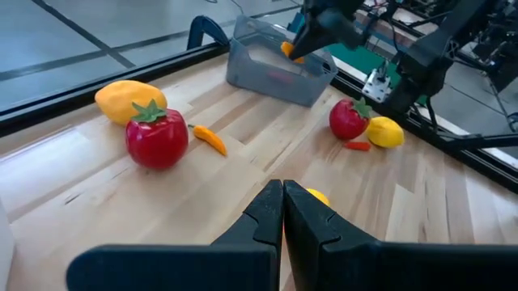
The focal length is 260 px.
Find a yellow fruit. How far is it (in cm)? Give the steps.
Location: (125, 92)
Opposite edges: (101, 111), (156, 88)
Apparent size = sqrt((156 - 101)**2 + (111 - 88)**2) = 60 px
True size ~ 6.6 cm
Distance = focal length * true size / apparent size = 260 * 6.6 / 60 = 28.6 cm
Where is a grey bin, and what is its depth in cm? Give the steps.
Location: (263, 72)
Opposite edges: (231, 48), (331, 79)
Apparent size = sqrt((331 - 231)**2 + (79 - 48)**2) = 105 px
True size ~ 18.2 cm
Distance = focal length * true size / apparent size = 260 * 18.2 / 105 = 45.1 cm
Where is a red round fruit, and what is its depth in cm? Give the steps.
Location: (350, 111)
Opposite edges: (350, 99), (350, 139)
Apparent size = 139 - 99 = 40 px
True size ~ 6.7 cm
Distance = focal length * true size / apparent size = 260 * 6.7 / 40 = 43.5 cm
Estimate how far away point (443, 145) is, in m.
0.552
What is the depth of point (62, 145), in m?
0.283
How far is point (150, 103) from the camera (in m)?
0.283
